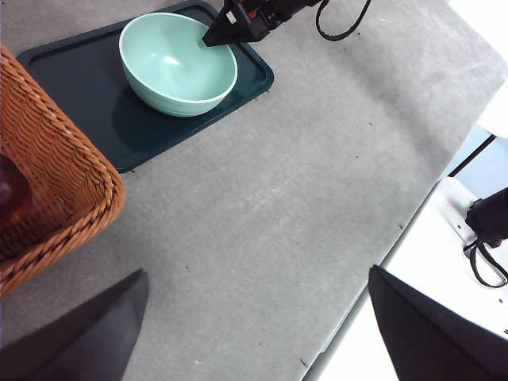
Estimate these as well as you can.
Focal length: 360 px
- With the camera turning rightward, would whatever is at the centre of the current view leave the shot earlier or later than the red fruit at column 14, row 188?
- Later
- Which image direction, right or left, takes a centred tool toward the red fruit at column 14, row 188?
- Left
